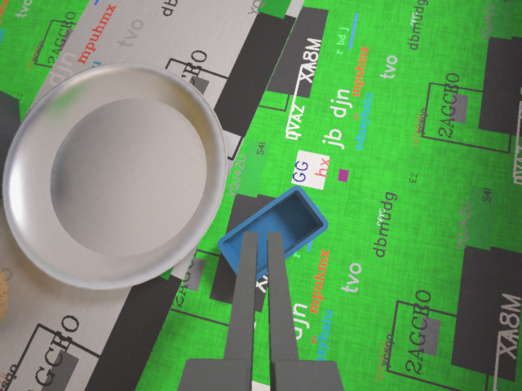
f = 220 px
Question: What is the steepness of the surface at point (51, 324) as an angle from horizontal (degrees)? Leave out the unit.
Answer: 0

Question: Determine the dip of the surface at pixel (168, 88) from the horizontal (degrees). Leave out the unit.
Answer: 35

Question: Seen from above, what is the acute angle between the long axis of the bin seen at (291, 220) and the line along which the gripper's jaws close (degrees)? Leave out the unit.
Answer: 36

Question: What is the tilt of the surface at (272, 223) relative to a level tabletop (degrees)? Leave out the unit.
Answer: 0

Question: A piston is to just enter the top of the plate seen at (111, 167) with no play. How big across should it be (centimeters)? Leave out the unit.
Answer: 24

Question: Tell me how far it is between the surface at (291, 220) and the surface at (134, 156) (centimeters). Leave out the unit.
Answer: 19

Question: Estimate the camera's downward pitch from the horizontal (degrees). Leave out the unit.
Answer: 81

